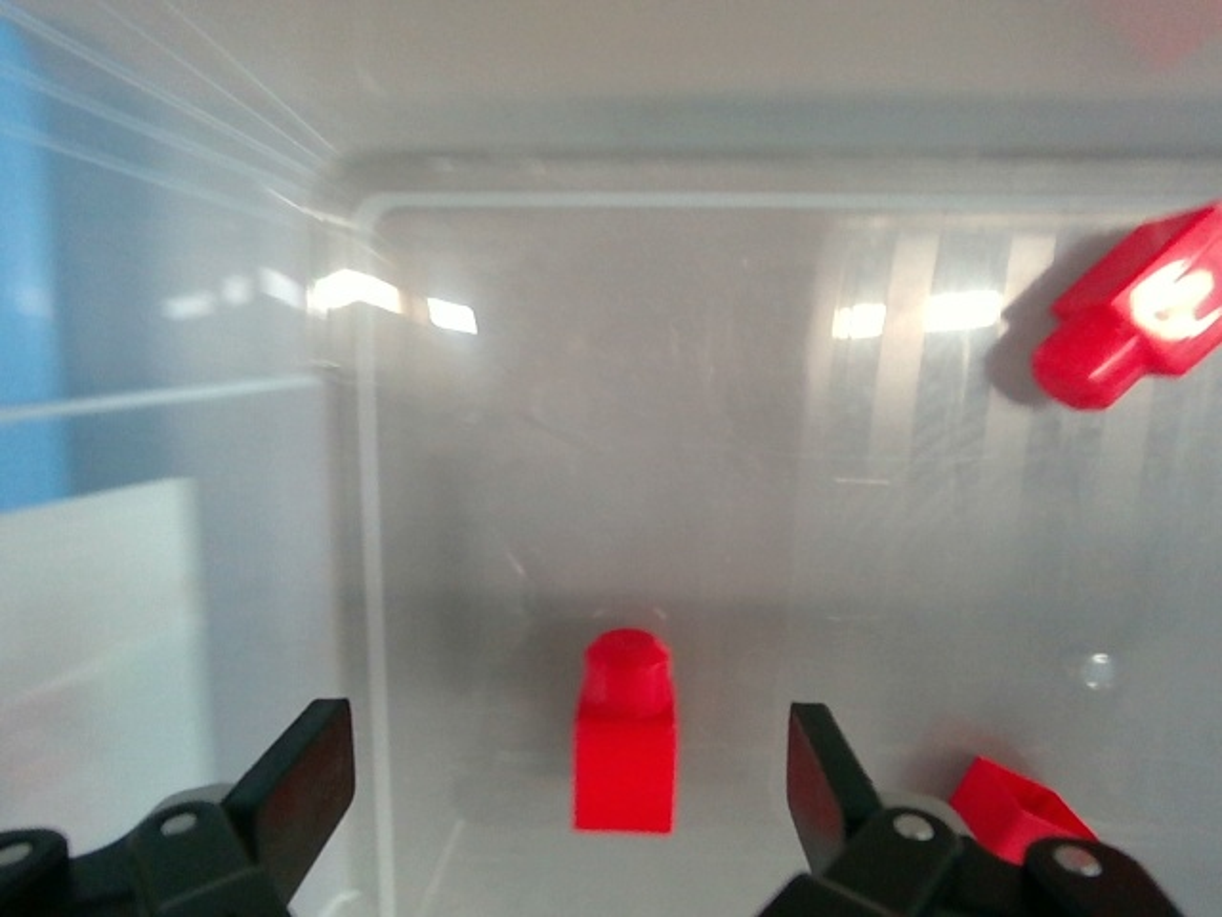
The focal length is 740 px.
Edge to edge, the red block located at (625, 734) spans three centimetres.
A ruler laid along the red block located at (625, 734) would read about six centimetres.
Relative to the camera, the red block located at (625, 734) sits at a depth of twenty-two centimetres.
